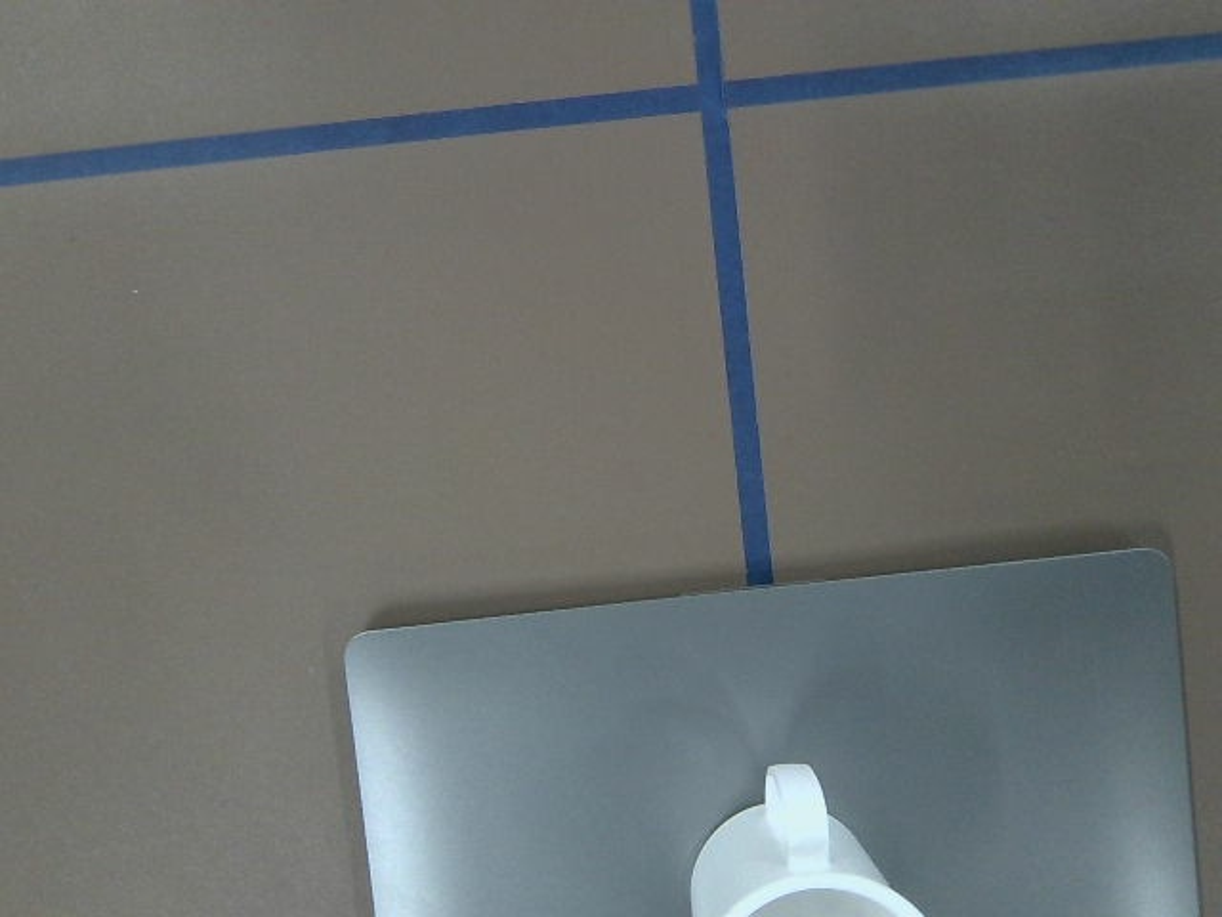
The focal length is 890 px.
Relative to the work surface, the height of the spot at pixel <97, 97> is 0 cm.
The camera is 34 cm above the work surface.
